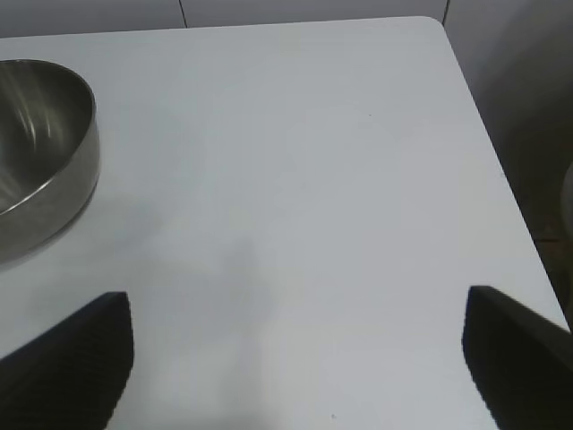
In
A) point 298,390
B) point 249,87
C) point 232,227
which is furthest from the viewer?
point 249,87

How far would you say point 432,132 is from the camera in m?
0.453

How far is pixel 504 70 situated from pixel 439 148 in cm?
31.8

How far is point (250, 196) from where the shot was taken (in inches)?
16.05

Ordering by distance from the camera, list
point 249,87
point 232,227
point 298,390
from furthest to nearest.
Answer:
point 249,87 → point 232,227 → point 298,390

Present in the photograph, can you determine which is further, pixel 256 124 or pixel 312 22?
pixel 312 22

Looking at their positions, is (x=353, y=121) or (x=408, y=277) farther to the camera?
(x=353, y=121)

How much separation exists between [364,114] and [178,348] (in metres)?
0.289

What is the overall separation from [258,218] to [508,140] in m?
0.554

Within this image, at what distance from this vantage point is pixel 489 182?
1.340ft

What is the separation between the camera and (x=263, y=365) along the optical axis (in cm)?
31.4

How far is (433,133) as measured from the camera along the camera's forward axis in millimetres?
452

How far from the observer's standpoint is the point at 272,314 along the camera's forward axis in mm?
337

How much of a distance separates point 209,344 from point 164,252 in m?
0.090

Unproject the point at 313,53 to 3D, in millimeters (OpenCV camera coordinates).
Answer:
(29, -179, 544)

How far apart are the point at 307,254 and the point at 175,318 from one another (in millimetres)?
112

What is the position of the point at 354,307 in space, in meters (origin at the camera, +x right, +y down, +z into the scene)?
(0.048, 0.076, 0.338)

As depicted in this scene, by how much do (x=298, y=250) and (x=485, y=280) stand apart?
14.4cm

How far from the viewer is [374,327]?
12.94 inches

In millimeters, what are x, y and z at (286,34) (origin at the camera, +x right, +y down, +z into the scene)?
(-4, -211, 570)

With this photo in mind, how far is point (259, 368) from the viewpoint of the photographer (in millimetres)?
312

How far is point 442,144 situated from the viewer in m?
0.440

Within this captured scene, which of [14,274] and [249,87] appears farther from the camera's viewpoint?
[249,87]
